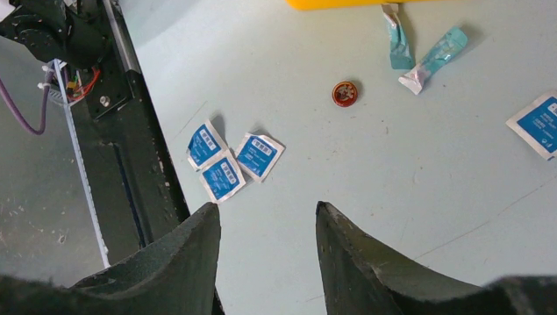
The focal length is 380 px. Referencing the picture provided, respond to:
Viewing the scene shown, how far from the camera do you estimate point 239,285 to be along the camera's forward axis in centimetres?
41.3

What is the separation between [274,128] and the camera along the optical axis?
426mm

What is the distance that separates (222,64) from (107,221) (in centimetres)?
25.2

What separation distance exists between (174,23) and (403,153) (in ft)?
1.112

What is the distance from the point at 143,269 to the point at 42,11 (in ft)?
1.463

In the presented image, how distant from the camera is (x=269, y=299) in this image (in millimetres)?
398

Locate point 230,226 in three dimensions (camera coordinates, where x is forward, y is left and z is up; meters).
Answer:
(0.427, 0.055, -0.079)

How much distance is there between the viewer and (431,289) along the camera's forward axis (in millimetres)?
65

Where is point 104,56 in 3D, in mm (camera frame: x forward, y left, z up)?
(521, 243, 141)

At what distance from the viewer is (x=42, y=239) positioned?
0.524 metres

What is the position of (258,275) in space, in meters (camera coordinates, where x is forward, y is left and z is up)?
(0.406, 0.022, -0.128)

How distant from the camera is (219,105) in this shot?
1.499ft

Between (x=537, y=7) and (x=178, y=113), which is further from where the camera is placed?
(x=178, y=113)

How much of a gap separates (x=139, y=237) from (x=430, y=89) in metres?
0.372

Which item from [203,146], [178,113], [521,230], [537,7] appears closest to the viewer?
[521,230]

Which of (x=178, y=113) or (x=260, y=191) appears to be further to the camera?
(x=178, y=113)

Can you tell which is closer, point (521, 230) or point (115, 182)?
point (521, 230)

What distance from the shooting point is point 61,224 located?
0.516 meters

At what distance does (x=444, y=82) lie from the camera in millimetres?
369

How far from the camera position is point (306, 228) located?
0.396 meters

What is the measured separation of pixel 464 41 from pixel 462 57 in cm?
1.6

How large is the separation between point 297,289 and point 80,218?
1.042 ft

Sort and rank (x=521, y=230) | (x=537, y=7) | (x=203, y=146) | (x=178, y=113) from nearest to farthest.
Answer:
(x=521, y=230), (x=537, y=7), (x=203, y=146), (x=178, y=113)
